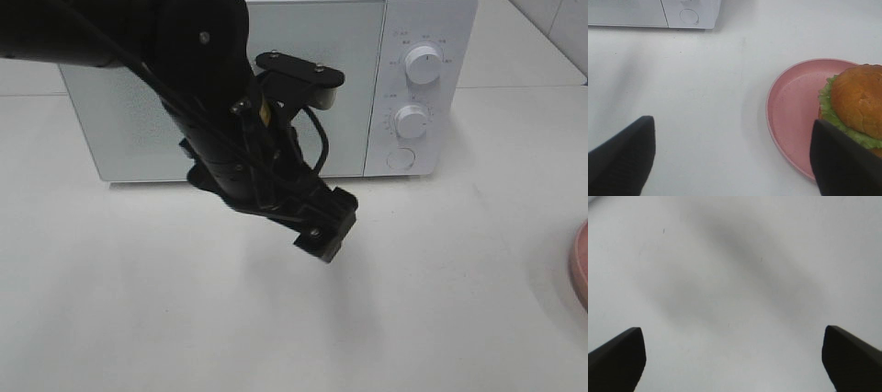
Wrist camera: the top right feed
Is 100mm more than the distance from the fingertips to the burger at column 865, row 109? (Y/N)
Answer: N.
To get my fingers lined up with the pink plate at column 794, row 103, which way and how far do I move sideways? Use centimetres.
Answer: Right 9.2cm.
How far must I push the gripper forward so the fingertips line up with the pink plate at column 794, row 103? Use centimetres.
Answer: ~24.9cm.
